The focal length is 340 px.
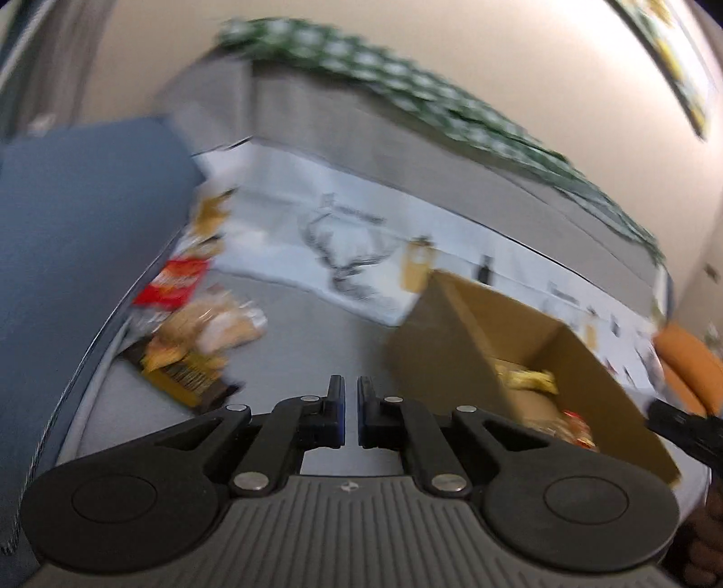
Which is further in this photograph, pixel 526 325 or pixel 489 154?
pixel 489 154

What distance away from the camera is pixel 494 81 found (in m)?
0.644

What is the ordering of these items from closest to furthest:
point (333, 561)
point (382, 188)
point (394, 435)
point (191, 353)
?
point (333, 561) → point (394, 435) → point (191, 353) → point (382, 188)

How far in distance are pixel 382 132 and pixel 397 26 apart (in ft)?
1.032

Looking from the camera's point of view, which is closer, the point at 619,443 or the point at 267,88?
the point at 619,443

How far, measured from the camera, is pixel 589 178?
0.781 m

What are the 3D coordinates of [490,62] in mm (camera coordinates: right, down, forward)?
(344, -597, 620)

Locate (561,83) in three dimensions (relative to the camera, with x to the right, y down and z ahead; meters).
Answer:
(0.588, -0.616, 0.653)

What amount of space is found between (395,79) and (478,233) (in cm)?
36.1

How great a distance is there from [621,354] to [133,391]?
1.236 metres

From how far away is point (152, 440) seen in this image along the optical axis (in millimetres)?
69

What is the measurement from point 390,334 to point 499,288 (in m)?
0.370

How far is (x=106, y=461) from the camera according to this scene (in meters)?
0.056

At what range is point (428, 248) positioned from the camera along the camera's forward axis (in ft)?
2.141

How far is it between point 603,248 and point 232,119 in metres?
1.020

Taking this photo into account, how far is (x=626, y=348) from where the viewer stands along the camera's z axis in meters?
0.858

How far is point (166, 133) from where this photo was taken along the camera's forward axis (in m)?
0.377

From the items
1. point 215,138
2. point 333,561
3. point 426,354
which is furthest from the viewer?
point 215,138

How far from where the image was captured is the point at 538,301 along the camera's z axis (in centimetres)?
74.5

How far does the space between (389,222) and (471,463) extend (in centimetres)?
58.9

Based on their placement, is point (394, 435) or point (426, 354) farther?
point (426, 354)

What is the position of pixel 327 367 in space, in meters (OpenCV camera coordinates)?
(-0.026, 0.071, 0.369)

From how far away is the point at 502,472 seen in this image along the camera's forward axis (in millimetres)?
60
